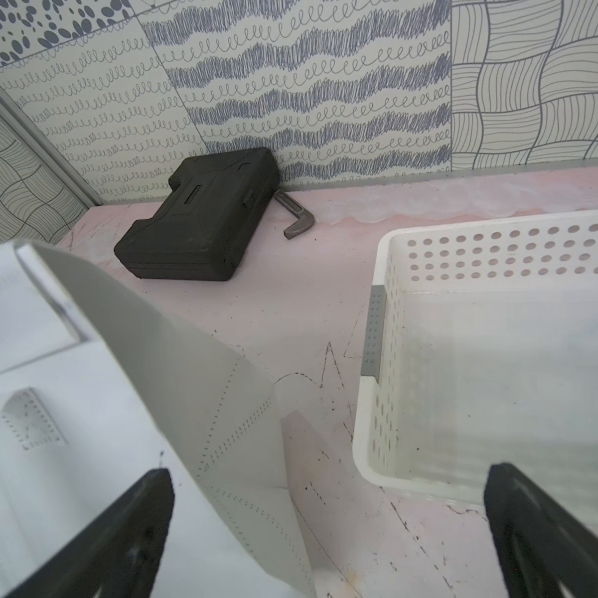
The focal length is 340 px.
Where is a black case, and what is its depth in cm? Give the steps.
Pixel: (199, 218)
Edges: (159, 278), (263, 148)
Size in the image = √((263 − 159)² + (278 − 148)²) = 166 px
Physical size ≈ 25.5 cm
Distance from the camera = focal length × physical size ÷ size in the image = 340 × 25.5 ÷ 166 = 52.2 cm
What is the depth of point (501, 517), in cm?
8.8
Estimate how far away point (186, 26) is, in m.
0.458
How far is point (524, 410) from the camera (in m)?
0.278
